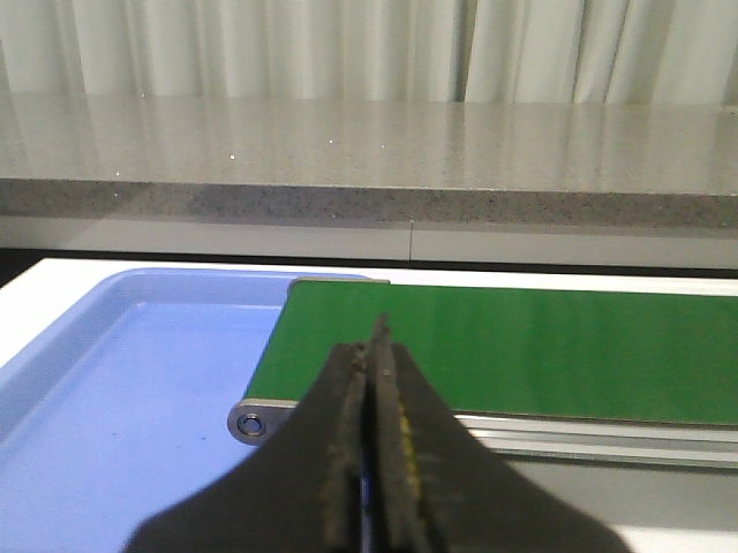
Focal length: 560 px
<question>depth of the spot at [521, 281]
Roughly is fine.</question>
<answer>approx. 60 cm</answer>
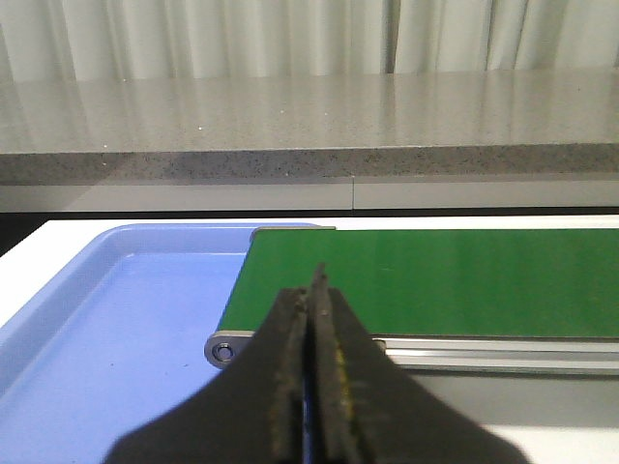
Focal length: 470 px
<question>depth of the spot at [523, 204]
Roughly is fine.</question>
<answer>approx. 61 cm</answer>
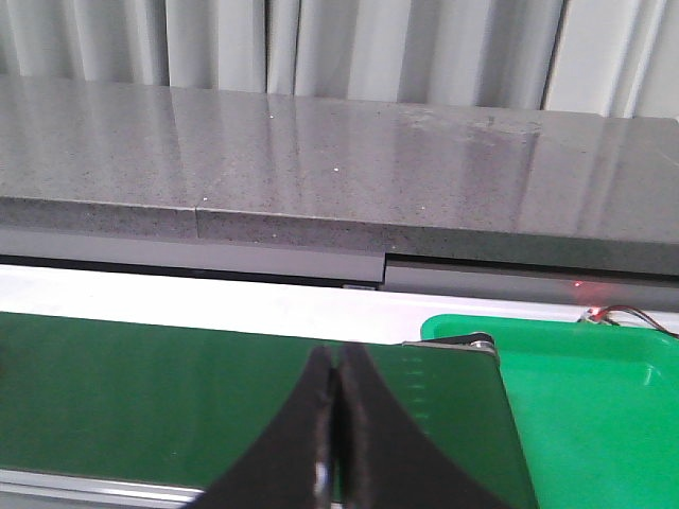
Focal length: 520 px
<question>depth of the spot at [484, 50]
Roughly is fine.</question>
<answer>approx. 106 cm</answer>
